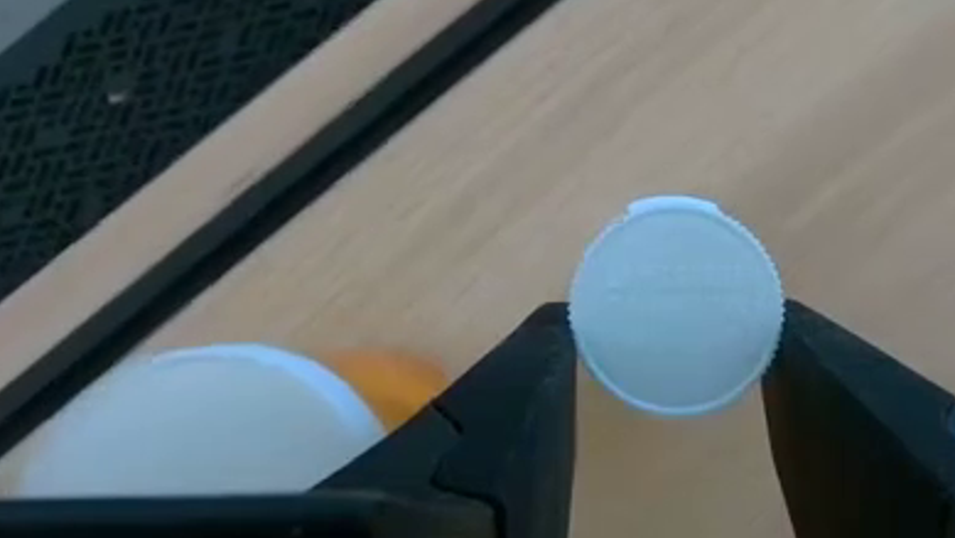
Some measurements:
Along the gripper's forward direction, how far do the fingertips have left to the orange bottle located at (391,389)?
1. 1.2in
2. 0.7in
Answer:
2
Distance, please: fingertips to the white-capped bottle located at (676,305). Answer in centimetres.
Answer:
1.7cm.
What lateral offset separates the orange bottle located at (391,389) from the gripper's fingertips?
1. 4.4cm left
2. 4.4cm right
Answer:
1
